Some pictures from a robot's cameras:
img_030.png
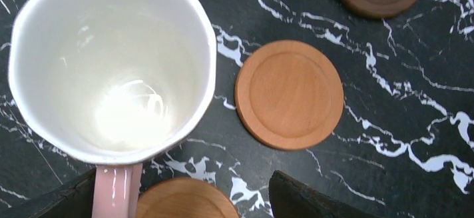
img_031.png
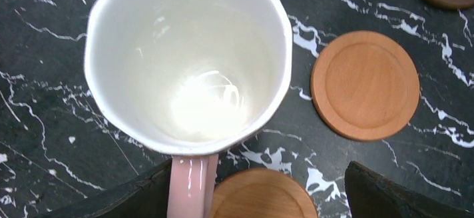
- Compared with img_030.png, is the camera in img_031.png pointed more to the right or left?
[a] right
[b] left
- b
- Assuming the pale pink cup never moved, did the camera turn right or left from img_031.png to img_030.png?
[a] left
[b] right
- b
